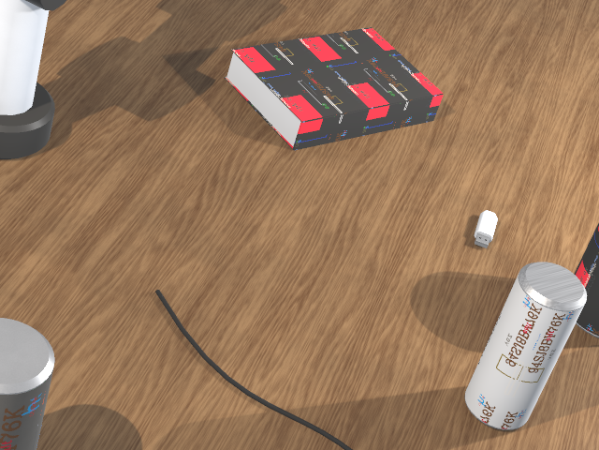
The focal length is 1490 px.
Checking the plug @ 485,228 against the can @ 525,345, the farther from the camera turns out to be the plug.
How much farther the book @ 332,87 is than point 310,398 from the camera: 1.0 feet.
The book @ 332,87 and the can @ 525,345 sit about 1.4 feet from each other.
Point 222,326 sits 3.8 feet from the camera.
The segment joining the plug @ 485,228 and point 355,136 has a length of 0.5 feet.
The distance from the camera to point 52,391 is 3.5 feet.
